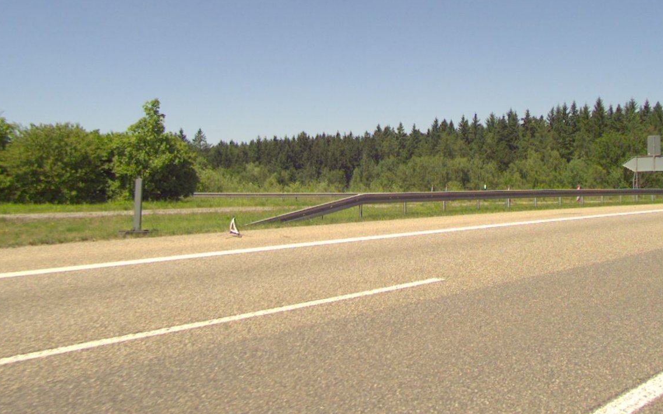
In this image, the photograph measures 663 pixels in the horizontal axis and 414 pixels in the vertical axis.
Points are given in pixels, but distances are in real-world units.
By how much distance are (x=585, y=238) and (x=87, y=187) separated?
21.8 metres

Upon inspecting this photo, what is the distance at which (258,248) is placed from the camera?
1072 cm

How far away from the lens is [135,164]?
86.0 ft

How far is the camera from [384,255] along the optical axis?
32.0 ft

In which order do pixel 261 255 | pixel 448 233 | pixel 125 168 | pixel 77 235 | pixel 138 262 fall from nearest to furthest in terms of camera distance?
pixel 138 262, pixel 261 255, pixel 77 235, pixel 448 233, pixel 125 168

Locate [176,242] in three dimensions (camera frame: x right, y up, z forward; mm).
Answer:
(-3068, -667, 11526)

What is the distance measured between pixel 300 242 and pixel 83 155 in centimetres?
1836

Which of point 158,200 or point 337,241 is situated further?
point 158,200

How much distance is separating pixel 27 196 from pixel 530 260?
23.4 m

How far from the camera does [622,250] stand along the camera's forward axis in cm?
1053

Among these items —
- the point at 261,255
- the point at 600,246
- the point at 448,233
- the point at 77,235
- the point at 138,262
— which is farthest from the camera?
the point at 448,233

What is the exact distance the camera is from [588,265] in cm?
890

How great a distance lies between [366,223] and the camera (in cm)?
1555

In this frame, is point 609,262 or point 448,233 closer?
point 609,262

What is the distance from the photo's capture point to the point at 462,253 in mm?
10162

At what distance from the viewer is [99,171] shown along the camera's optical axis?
26736mm

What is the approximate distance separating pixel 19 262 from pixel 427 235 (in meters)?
7.89

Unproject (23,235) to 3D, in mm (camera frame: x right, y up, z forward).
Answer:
(-6843, -592, 12907)

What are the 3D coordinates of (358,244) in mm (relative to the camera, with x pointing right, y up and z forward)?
(540, -686, 11354)

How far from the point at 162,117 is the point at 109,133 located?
361 cm

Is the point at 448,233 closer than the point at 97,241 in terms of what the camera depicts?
No

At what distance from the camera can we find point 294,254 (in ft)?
32.5

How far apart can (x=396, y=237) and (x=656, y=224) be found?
26.7 feet
